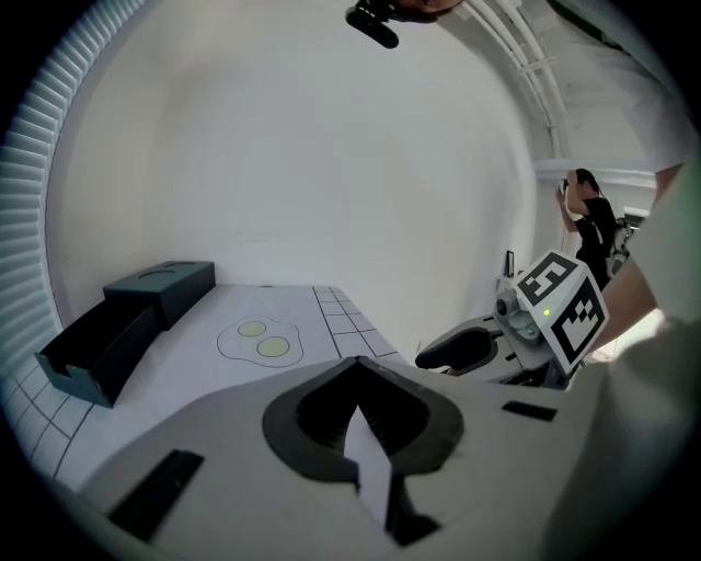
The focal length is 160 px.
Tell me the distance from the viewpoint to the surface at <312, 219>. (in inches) 17.2 in.
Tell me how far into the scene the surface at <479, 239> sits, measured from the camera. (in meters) Its depth is about 0.735 m.
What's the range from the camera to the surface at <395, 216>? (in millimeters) 526 mm from the camera.
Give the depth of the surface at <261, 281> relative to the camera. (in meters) Estimated at 0.429 m.
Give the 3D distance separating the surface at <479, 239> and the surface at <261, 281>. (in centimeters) Close to 99.7 cm.
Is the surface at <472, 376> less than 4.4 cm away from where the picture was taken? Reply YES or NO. NO
